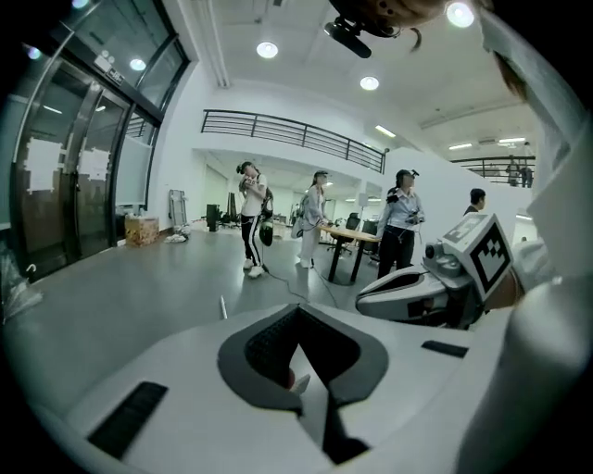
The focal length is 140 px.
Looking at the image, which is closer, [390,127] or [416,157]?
[416,157]

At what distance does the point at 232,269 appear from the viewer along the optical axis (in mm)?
1862

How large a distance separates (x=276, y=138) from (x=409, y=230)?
13.486ft

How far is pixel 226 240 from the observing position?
3283 mm

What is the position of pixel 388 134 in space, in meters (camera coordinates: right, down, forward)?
(4.286, -4.716, 4.977)

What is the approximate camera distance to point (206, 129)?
10.193 feet

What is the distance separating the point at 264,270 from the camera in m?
1.990

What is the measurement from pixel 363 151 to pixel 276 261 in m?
4.708

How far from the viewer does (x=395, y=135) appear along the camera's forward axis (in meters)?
4.614

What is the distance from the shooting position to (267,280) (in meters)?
1.780

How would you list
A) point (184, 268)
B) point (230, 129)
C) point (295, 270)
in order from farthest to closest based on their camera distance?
point (230, 129) → point (295, 270) → point (184, 268)

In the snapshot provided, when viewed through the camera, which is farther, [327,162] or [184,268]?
[327,162]

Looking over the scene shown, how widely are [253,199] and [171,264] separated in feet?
4.895

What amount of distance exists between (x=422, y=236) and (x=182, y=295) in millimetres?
4732

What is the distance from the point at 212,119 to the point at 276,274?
4.695 metres

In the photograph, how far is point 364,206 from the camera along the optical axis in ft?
13.093

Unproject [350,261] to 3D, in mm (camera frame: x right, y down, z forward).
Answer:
(1282, 613, 3164)

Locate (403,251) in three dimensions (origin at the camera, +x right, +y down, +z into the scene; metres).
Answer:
(1.269, 0.186, 1.423)

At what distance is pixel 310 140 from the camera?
151.93 inches

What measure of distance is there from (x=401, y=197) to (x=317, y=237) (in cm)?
134.4

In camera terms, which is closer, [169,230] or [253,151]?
[169,230]

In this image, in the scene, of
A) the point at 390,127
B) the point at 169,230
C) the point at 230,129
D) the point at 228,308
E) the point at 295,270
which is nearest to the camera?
the point at 228,308

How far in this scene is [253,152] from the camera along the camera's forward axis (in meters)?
3.454
